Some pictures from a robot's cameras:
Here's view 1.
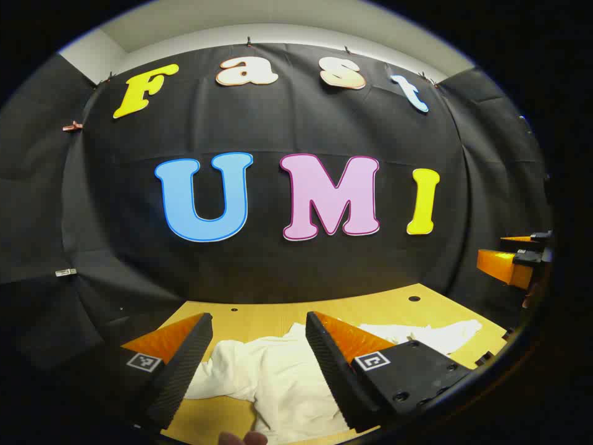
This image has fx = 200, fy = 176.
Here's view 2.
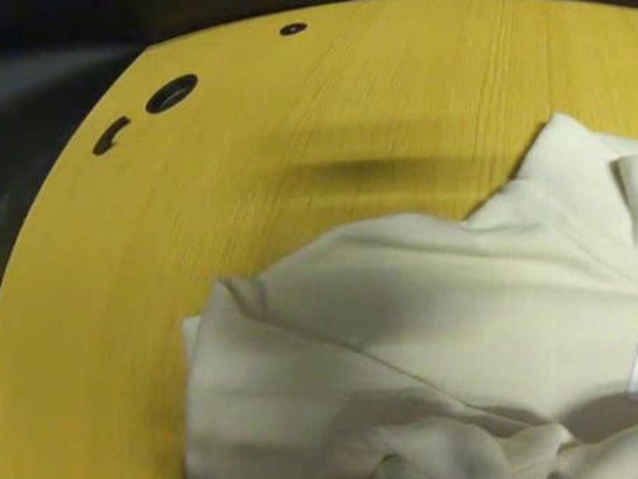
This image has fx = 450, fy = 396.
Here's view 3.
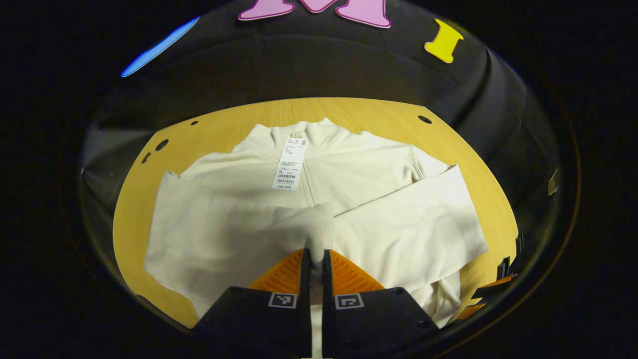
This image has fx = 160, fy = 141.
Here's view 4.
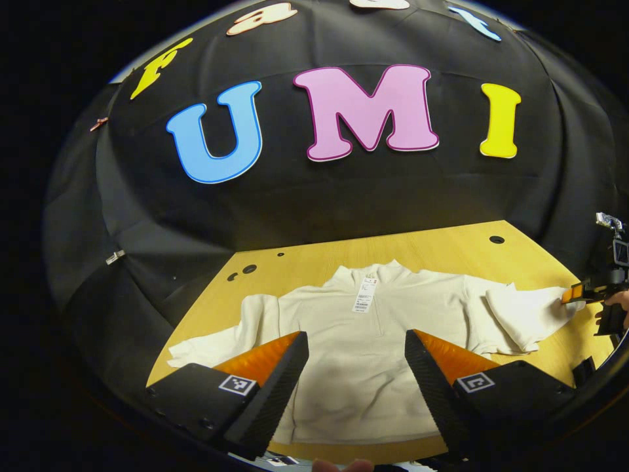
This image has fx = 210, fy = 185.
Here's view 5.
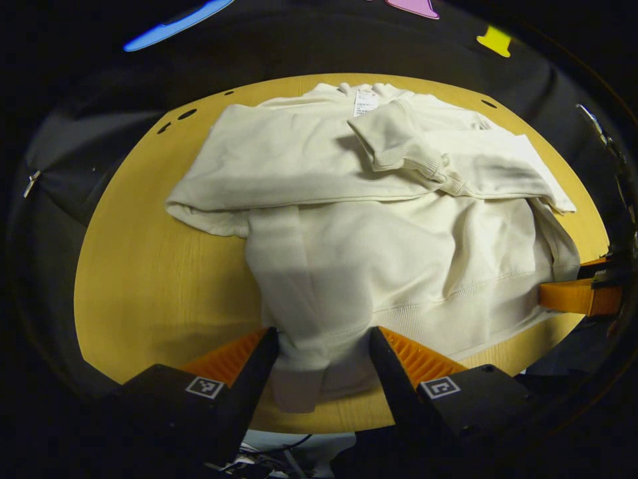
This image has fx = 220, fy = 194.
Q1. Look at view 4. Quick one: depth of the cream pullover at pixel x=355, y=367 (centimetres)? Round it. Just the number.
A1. 28

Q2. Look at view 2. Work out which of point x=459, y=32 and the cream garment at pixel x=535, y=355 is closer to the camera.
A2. cream garment at pixel x=535, y=355

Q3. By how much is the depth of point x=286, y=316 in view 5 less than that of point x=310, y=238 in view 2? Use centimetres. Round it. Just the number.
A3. 16

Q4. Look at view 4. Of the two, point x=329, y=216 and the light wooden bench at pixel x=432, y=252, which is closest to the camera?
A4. light wooden bench at pixel x=432, y=252

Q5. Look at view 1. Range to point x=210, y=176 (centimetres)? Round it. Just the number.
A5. 56

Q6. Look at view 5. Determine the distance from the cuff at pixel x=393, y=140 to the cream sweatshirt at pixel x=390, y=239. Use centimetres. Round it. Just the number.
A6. 11

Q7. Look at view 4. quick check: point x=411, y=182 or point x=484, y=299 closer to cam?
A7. point x=484, y=299

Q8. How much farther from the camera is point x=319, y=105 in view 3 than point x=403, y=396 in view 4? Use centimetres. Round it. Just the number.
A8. 22

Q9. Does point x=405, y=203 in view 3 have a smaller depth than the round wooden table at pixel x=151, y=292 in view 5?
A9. nope

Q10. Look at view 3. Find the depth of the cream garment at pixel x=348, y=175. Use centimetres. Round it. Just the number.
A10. 23

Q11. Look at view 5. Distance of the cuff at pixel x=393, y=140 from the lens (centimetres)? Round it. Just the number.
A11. 17

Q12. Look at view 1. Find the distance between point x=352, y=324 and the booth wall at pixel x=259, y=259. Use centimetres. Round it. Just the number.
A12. 42

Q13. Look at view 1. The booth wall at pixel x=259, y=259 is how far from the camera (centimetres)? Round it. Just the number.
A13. 66

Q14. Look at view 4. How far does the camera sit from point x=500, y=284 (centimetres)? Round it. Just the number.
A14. 34

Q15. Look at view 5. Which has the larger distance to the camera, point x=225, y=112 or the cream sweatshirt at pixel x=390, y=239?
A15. point x=225, y=112

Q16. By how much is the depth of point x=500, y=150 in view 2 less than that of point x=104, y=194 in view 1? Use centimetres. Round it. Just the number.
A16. 20

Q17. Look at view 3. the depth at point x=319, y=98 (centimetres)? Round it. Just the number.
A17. 44

